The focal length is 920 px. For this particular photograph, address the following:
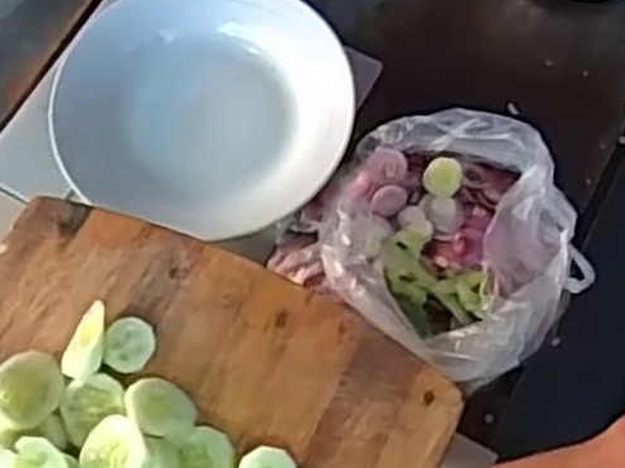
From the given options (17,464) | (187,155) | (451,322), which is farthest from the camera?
(187,155)

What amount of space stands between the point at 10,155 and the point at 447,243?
0.342 m

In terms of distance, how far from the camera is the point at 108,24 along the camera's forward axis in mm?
727

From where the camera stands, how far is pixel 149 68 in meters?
0.729

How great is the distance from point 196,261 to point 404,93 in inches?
10.95

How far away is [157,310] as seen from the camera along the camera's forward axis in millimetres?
523

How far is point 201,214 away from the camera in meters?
0.696

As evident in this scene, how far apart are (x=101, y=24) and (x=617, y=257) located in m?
1.032

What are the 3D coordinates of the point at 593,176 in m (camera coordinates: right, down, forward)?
(0.221, -0.046, 0.713)

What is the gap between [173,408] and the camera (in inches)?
19.53

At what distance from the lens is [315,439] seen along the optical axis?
49.7cm

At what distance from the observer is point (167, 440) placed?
487 mm

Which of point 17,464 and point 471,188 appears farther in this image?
point 471,188

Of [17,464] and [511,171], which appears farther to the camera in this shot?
[511,171]

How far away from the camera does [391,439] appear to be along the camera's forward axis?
1.616 feet

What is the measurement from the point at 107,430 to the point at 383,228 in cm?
25.6

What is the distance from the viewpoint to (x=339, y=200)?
2.163 feet

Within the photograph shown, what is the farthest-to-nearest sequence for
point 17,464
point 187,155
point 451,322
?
point 187,155
point 451,322
point 17,464

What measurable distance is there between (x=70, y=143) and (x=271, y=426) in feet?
1.002

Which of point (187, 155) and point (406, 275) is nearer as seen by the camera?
point (406, 275)

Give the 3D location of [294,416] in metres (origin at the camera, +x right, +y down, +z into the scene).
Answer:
(-0.009, 0.099, 0.503)

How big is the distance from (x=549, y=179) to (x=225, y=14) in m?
0.291

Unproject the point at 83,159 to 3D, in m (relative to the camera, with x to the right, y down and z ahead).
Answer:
(-0.170, -0.056, 0.695)
